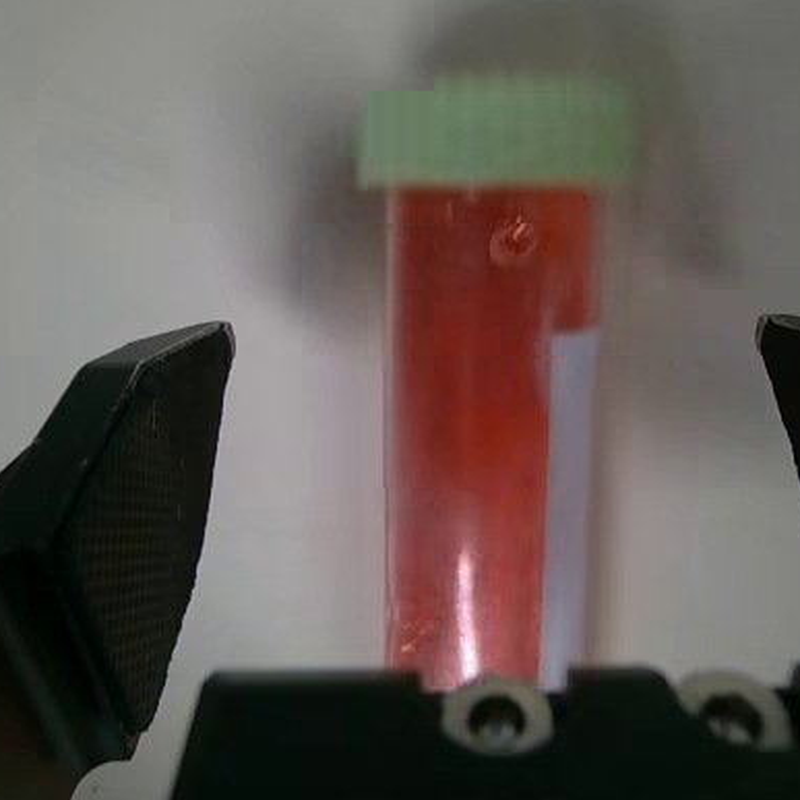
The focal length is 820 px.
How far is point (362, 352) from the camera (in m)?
0.124
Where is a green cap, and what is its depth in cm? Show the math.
Location: (478, 127)
Edge pixels: (362, 130), (637, 130)
Apparent span = 637 - 362 = 275 px
Actual span ~ 3.4 cm
Distance = focal length * actual span / apparent span = 820 * 3.4 / 275 = 10.1 cm
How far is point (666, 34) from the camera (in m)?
0.113
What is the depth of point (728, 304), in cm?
11.5
